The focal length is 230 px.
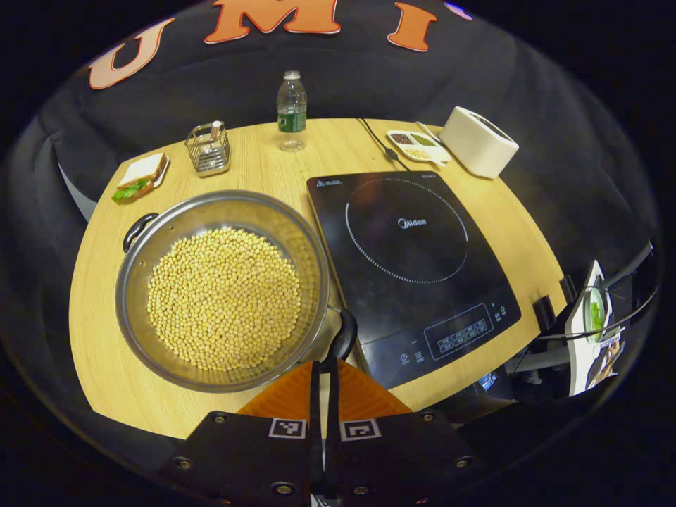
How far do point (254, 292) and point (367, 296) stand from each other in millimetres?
132

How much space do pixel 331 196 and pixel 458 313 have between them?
25.2cm

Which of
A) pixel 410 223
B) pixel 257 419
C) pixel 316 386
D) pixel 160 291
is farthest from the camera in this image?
pixel 410 223

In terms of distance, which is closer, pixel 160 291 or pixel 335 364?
pixel 335 364

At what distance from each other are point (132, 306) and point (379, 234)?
1.090 feet

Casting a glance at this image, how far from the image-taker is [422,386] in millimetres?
238

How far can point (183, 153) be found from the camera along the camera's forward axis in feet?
1.476

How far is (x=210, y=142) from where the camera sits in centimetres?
32.4

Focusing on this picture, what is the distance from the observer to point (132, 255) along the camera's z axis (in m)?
0.188

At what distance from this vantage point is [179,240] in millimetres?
244

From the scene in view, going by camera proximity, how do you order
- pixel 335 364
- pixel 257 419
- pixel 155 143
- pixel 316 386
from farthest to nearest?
pixel 155 143
pixel 335 364
pixel 316 386
pixel 257 419

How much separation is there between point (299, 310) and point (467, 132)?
23.85 inches

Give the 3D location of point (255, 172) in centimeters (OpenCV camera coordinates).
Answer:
(-16.6, -18.9, 41.1)

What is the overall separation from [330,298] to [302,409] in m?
0.208

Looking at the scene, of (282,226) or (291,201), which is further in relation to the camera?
(291,201)

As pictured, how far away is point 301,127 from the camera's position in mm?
410

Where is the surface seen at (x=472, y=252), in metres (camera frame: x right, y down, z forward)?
(0.203, -0.003, 0.295)

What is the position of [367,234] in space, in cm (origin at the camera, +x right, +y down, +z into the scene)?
(3.8, -2.8, 29.0)

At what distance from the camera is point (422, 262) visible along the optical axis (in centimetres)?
27.7

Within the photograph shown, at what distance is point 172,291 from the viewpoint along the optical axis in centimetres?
22.4

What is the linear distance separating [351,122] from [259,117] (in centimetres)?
28.5

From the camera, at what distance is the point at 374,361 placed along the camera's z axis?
0.698 ft

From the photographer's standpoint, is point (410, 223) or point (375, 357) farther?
point (410, 223)
